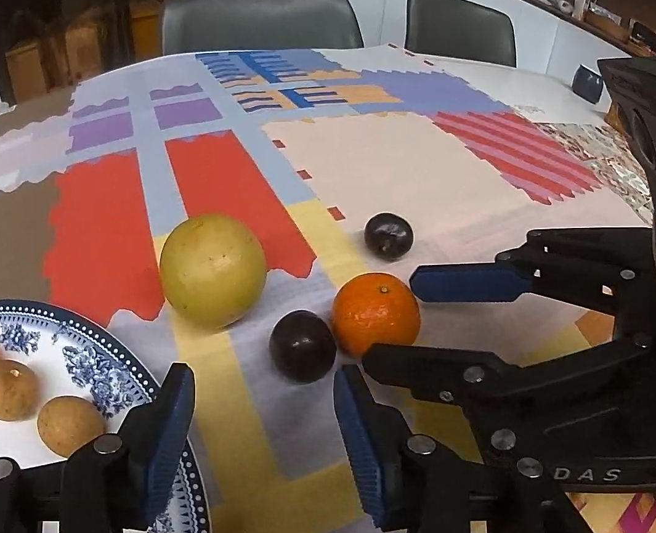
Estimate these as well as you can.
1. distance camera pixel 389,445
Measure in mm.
It's roughly 77 mm from the lens.
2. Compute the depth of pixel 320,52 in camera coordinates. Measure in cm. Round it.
Approximately 54 cm.
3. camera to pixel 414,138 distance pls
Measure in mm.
It's about 342 mm away.
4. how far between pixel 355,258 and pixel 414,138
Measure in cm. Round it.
18 cm
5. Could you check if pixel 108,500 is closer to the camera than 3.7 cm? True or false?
false
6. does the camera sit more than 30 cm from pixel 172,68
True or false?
true
